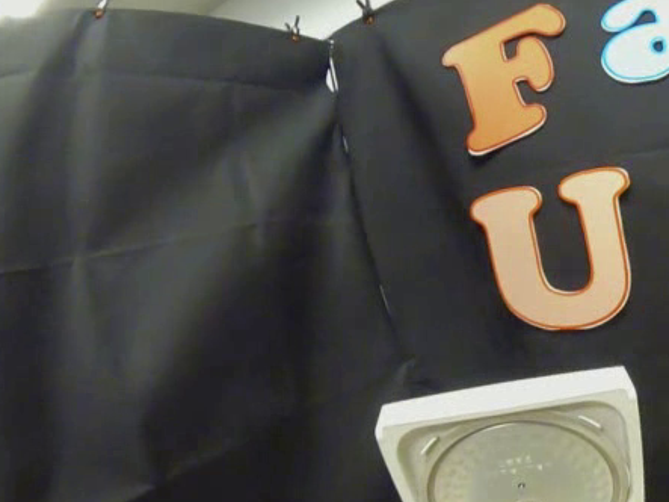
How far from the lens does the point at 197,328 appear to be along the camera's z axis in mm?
827

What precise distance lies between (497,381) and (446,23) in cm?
96.0

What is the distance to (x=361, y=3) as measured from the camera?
129.7cm

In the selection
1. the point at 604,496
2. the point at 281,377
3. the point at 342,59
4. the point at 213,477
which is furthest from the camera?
the point at 342,59

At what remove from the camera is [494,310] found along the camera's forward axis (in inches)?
38.41

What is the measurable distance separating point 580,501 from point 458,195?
763mm

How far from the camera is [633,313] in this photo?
2.207 ft

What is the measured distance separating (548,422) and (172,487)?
624 mm

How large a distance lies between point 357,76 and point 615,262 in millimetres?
895

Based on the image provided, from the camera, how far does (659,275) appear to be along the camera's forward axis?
635 millimetres

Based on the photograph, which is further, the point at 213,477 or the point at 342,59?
the point at 342,59

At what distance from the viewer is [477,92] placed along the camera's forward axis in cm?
94.5

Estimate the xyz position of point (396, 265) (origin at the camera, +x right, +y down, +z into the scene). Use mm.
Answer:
(149, 40, 1150)

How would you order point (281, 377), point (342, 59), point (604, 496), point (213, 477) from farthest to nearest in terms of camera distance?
point (342, 59), point (281, 377), point (213, 477), point (604, 496)

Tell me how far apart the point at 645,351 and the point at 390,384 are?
596 mm

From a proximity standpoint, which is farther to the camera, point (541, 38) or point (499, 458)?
point (541, 38)

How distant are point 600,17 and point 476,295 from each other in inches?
27.79

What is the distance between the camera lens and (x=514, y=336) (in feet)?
3.042

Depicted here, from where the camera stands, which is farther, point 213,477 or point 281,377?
point 281,377

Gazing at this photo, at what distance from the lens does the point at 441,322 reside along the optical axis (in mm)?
1074

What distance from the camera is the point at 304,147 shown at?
1.174m

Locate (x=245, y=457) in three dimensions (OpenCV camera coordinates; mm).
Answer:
(-189, 387, 791)

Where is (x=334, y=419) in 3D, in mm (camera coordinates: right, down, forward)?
(-17, 380, 944)
